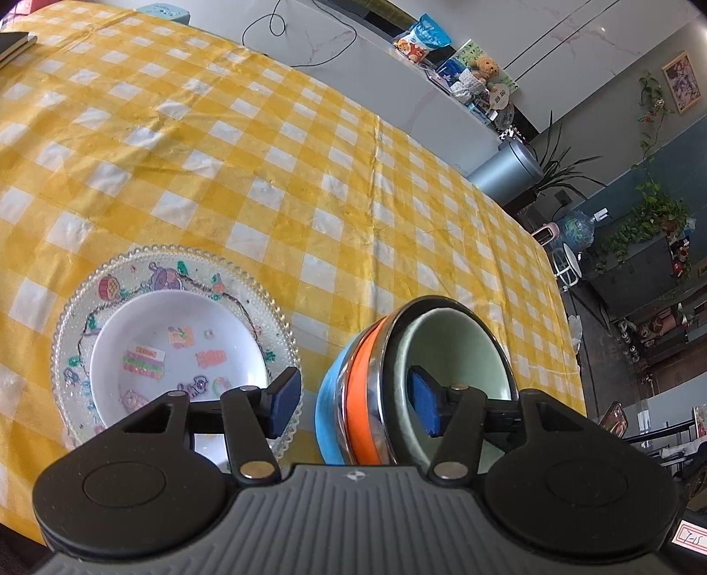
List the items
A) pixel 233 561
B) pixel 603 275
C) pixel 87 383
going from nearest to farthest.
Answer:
pixel 233 561
pixel 87 383
pixel 603 275

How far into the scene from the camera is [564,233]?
2.059 m

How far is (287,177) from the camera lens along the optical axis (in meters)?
0.300

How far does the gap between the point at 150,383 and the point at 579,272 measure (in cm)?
242.7

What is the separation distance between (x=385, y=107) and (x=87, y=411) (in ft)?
5.310

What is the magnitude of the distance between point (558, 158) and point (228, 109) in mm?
2129

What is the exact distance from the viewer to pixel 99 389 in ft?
0.400

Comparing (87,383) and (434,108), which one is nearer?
(87,383)

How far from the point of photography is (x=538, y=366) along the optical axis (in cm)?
44.0

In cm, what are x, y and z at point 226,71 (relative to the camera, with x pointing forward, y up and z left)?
(32.1, 28.0, 16.0)

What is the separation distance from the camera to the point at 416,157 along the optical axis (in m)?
0.488

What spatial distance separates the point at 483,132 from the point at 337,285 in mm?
1604

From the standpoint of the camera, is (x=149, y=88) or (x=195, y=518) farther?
(x=149, y=88)

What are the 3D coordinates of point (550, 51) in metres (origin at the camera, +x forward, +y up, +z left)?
(1.168, 1.311, -1.059)

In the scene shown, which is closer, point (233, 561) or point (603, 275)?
point (233, 561)

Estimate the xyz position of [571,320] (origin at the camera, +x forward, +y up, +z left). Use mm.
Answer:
(1005, -89, -783)

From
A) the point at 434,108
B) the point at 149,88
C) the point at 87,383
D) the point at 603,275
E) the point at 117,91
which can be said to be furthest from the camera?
the point at 603,275

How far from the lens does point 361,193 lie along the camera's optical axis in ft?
1.167

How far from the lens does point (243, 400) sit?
0.092m

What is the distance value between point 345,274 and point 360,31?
4.662 ft

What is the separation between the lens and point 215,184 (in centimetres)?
24.7

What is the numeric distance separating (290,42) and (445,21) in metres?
0.769

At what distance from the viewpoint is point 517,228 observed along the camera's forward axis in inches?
25.12
